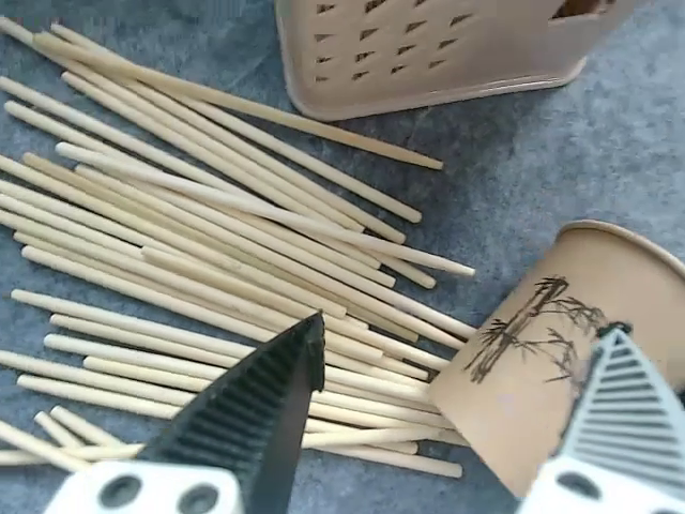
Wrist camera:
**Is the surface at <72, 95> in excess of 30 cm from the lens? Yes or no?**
no

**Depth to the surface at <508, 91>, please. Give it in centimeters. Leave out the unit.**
22.9

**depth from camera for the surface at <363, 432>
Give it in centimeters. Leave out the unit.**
20.5

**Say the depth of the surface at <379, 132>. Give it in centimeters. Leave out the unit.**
22.6

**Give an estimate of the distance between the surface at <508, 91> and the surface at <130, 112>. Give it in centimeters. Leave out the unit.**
17.4

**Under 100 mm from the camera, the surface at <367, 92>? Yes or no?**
no

